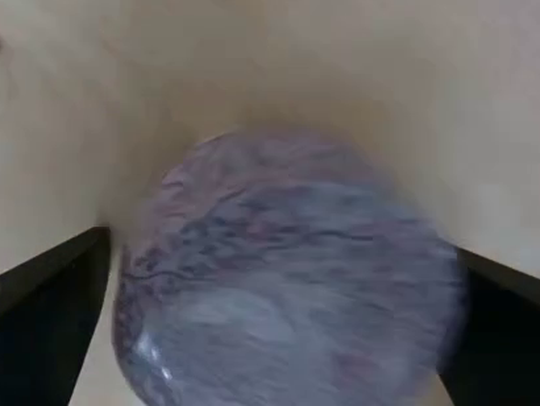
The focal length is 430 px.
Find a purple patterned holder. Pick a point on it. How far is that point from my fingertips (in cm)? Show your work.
Where the fingertips would meet: at (250, 244), depth ≈ 10.9 cm
Purple patterned holder: at (290, 278), depth ≈ 7.5 cm
Forward = object depth - fingertip depth = 7.5 - 10.9 = -3.4 cm
Right of the fingertips ≈ 0.4 cm
Down from the fingertips ≈ 0.0 cm
Total distance = √(forward² + right² + down²) = √((-3.4)² + 0.4² + 0.0²) = 3.4 cm
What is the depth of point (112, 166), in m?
0.101
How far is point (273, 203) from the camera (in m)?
0.074
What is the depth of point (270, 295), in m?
0.075
